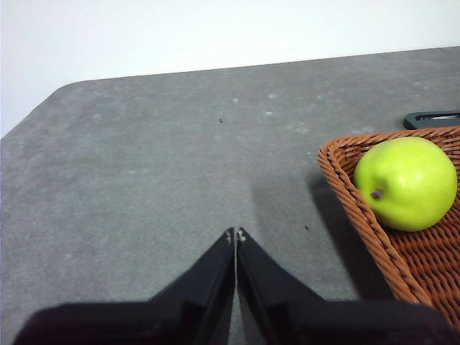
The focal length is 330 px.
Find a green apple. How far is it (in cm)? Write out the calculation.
Location: (407, 184)
Opposite edges: (380, 143), (438, 221)
Size in pixels = sqrt((438 - 380)**2 + (221 - 143)**2) = 97 px
Physical size ~ 7.1 cm
Distance = focal length * physical size / size in pixels = 330 * 7.1 / 97 = 24.2 cm
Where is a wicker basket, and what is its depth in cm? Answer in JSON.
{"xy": [402, 244], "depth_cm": 26.0}
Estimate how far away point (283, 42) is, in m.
0.718
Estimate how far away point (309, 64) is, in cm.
71.6
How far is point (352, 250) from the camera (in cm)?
27.6
